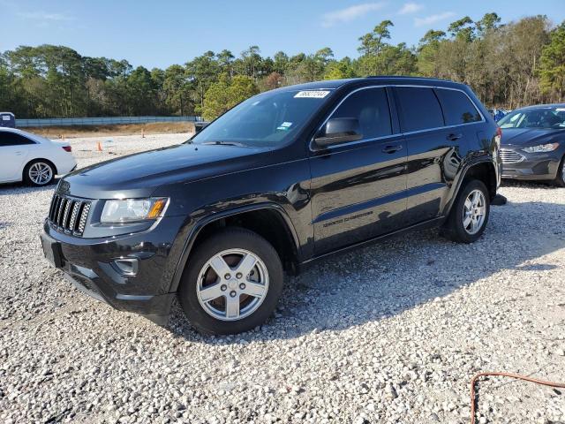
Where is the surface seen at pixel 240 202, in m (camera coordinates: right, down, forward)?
(-0.29, -0.06, 3.05)

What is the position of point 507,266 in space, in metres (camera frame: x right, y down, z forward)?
(2.28, 0.55, 4.45)

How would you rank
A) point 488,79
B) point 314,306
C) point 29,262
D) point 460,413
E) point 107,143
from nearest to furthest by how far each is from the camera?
1. point 460,413
2. point 314,306
3. point 29,262
4. point 107,143
5. point 488,79

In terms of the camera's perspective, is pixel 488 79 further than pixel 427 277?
Yes

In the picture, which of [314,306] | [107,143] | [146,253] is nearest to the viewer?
[146,253]

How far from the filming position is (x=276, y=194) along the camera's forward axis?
10.5ft

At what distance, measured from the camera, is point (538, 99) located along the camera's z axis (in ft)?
214

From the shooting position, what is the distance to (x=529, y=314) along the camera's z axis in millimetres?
3424

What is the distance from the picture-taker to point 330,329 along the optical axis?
3285mm

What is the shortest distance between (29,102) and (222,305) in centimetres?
9046

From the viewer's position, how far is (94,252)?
281 centimetres

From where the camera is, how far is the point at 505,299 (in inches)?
146

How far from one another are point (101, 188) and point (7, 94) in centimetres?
8727

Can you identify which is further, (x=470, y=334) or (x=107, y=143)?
(x=107, y=143)

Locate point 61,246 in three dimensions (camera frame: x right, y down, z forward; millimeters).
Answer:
(-1524, 234, 3020)

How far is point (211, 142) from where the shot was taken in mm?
3984

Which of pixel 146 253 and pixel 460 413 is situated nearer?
pixel 460 413

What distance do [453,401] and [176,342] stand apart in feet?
6.14

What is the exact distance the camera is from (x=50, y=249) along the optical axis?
313cm

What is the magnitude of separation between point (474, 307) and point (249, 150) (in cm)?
221

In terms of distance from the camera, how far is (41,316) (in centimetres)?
362

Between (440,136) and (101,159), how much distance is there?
15905mm

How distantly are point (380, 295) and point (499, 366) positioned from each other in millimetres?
1216
